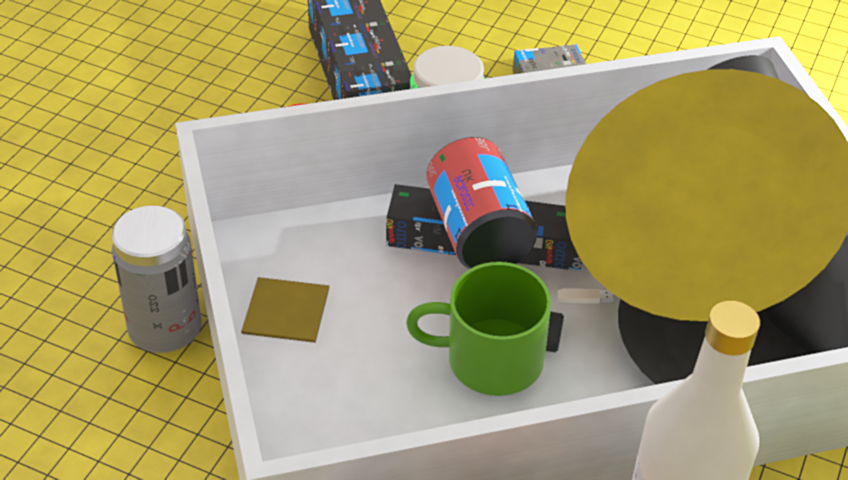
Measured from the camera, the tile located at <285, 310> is 3.9 ft away.
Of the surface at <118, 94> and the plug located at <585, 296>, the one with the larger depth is the surface at <118, 94>.
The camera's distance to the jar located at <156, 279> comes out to 3.6 ft.
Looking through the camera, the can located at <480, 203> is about 3.8 ft away.
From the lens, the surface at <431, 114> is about 4.1 ft away.
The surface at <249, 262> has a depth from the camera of 4.1 ft.
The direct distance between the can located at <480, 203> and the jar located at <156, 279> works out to 0.9 ft.
